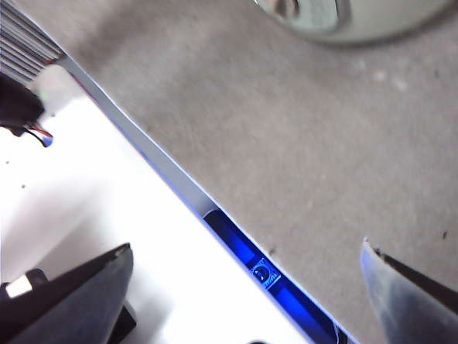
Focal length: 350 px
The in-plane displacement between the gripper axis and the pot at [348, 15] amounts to 87 mm to the right and 100 mm up.
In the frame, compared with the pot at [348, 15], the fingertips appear lower.
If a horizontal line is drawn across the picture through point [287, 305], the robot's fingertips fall above it.
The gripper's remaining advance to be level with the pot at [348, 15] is 236 mm.
